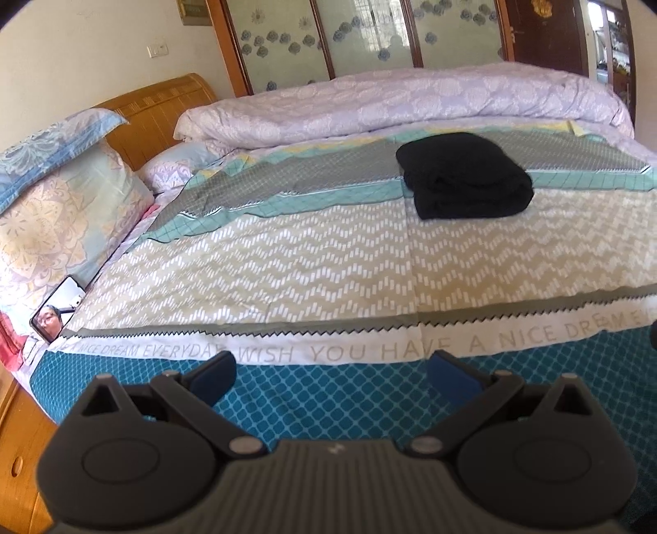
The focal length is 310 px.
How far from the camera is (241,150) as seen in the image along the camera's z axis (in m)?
1.050

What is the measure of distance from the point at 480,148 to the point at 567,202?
0.176 metres

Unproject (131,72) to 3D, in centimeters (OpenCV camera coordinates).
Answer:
(-103.9, -106.5, 101.3)

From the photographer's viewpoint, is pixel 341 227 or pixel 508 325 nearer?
pixel 508 325

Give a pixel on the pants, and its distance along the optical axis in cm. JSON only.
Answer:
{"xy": [464, 176], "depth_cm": 38.5}

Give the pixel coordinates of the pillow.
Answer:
(62, 205)

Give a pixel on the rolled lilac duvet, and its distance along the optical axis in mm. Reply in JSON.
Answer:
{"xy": [390, 102], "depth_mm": 889}

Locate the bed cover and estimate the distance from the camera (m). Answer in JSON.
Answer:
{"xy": [329, 263], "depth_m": 0.396}

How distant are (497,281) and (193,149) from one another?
3.514ft

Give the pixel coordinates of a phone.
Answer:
(58, 308)

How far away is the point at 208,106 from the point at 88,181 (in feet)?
2.248

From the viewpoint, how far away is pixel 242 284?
1.324 feet

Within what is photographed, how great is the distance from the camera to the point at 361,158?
0.664 meters

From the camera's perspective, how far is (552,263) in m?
0.300

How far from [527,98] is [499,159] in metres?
0.683

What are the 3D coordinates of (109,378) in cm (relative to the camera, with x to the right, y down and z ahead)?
(-7.3, 3.1, 7.5)

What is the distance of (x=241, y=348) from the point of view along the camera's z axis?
0.310 metres

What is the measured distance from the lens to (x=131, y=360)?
1.080 ft

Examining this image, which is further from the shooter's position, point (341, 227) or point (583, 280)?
point (341, 227)

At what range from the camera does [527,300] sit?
0.271 m

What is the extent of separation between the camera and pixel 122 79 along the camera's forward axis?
97.0cm

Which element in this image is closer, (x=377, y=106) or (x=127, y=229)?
(x=127, y=229)
